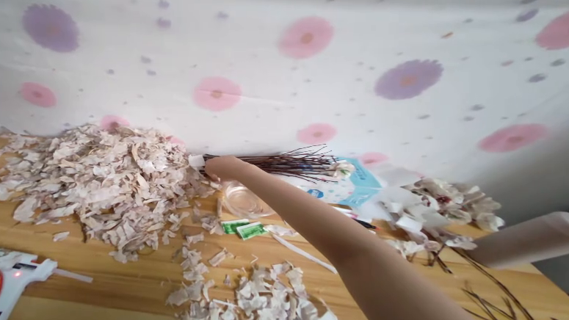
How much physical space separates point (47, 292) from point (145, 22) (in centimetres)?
52.8

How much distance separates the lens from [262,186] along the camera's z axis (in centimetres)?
38.6

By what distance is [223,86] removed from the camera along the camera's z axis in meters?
0.41

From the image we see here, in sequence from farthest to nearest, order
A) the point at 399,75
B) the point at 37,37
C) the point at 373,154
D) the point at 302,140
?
the point at 373,154 → the point at 302,140 → the point at 399,75 → the point at 37,37

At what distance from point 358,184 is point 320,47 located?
0.36m

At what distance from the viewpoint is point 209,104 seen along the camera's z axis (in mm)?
441

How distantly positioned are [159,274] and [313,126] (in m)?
0.46

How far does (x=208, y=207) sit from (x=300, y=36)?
432mm

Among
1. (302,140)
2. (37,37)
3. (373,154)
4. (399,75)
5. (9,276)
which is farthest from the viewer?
(373,154)

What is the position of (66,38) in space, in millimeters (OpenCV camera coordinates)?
(-345, -268, 264)

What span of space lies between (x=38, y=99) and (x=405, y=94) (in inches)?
28.74

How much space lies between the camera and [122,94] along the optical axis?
37.7 cm

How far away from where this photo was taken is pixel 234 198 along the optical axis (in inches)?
19.56

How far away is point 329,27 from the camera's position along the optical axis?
0.37m

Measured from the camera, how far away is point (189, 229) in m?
0.41

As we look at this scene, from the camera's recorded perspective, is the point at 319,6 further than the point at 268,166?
No

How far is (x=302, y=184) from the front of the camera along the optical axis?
21.12 inches

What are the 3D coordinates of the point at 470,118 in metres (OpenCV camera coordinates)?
(0.333, -0.114, 0.600)

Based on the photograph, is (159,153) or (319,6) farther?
(159,153)

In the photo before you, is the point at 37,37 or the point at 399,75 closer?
the point at 37,37

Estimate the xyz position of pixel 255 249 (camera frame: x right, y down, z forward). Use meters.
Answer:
(-0.054, 0.207, 0.439)

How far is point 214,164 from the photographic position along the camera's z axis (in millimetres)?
461

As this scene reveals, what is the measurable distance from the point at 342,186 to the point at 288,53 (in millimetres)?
359
